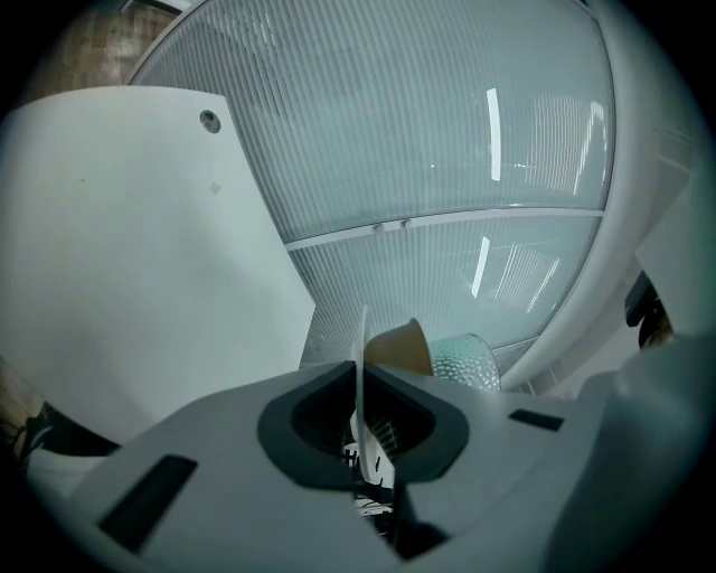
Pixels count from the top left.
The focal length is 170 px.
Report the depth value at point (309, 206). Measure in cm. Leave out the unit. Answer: 53.6
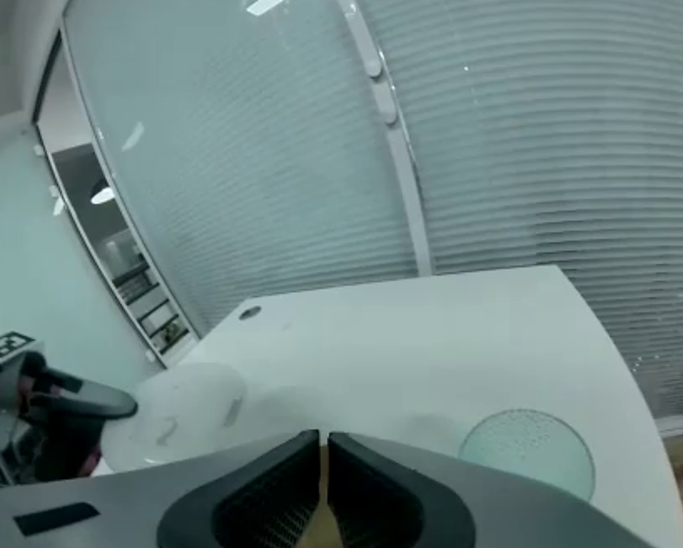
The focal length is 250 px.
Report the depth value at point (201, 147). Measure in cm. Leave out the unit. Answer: 65.0
